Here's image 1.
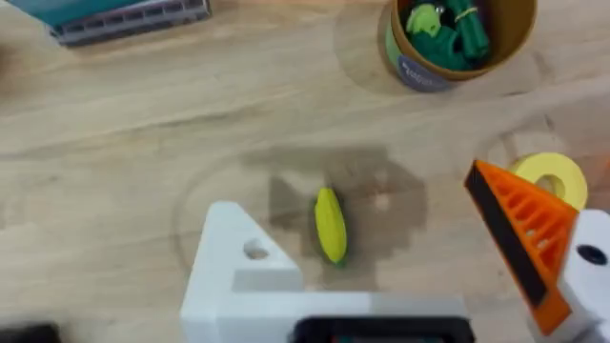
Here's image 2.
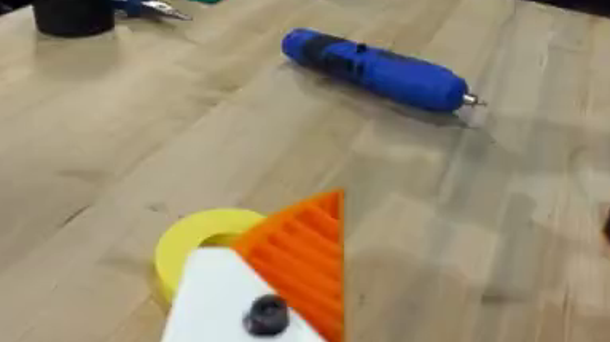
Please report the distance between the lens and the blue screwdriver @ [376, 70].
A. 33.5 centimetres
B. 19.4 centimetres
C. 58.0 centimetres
C. 58.0 centimetres
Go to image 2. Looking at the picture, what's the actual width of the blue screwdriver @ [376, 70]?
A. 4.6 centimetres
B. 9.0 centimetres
A. 4.6 centimetres
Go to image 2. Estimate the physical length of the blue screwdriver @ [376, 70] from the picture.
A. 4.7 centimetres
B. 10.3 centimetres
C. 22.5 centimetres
C. 22.5 centimetres
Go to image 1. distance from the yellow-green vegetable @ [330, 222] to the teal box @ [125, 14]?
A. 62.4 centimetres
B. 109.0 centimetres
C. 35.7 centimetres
C. 35.7 centimetres
